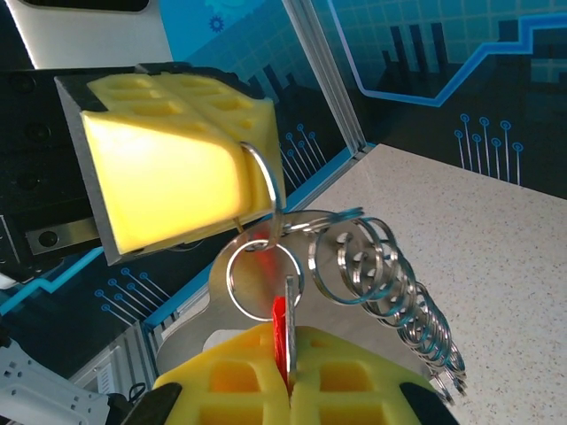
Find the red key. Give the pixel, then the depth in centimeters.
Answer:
[281, 327], 7.7 centimeters

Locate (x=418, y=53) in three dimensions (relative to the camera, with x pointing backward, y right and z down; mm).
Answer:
(-597, 232, -282)

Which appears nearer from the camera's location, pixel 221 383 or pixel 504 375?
pixel 221 383

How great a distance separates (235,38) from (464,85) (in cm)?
44.9

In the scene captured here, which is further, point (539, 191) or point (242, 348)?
point (539, 191)

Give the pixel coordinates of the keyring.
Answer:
(424, 330)

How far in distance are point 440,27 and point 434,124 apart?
0.198 m

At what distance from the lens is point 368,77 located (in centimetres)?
75.0

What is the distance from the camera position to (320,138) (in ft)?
2.972

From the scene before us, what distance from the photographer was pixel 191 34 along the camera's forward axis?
0.668m

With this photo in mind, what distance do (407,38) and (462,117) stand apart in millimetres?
170

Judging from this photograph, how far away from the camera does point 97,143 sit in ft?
0.250

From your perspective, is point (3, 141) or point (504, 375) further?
point (504, 375)

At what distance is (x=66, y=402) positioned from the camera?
0.437 m

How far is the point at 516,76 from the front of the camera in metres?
0.488

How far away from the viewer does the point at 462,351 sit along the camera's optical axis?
1.556 ft

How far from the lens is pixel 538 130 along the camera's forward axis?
20.30 inches

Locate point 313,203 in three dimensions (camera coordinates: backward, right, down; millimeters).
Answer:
(-849, 69, -32)

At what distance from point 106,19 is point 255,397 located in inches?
5.01
